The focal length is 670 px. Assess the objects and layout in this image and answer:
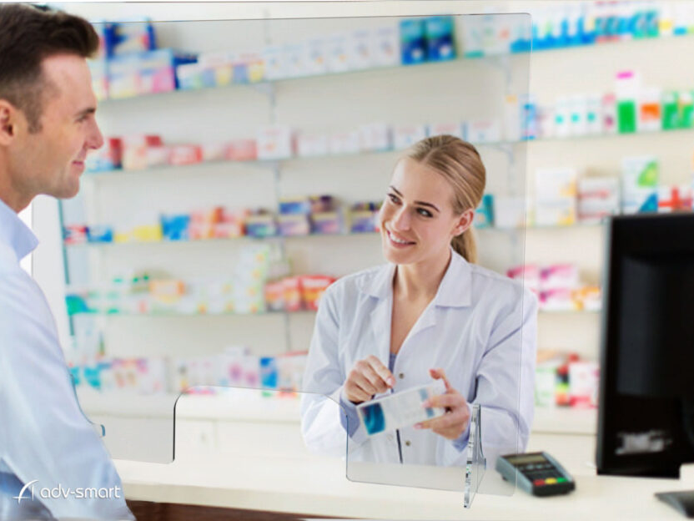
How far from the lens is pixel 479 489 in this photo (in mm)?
900

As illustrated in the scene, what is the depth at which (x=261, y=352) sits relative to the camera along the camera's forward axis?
890 mm

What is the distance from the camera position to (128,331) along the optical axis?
3.00 feet

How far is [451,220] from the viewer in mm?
855

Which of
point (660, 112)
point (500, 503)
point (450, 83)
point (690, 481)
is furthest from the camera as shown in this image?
point (660, 112)

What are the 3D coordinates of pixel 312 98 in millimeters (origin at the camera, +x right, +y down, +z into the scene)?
(-45, -208, 871)

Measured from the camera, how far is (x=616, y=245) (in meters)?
1.18

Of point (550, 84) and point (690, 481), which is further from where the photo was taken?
point (550, 84)

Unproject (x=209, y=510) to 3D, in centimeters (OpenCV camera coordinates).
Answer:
(-20, 37, 99)

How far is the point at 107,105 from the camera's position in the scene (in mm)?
901

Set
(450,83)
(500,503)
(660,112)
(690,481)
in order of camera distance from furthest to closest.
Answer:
(660,112)
(690,481)
(500,503)
(450,83)

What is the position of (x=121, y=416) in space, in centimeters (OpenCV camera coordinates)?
(-31, 22, 93)

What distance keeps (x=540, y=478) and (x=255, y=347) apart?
716 millimetres

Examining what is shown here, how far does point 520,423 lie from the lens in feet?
2.90

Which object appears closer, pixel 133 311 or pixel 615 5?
pixel 133 311

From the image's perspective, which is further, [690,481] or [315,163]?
[690,481]

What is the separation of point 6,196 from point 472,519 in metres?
0.83

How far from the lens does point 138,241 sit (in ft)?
2.99

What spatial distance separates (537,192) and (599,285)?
0.46 meters

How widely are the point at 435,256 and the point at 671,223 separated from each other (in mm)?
561

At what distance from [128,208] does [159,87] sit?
0.17 meters

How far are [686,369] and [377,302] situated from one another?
2.15ft

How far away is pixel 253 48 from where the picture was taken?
0.89m
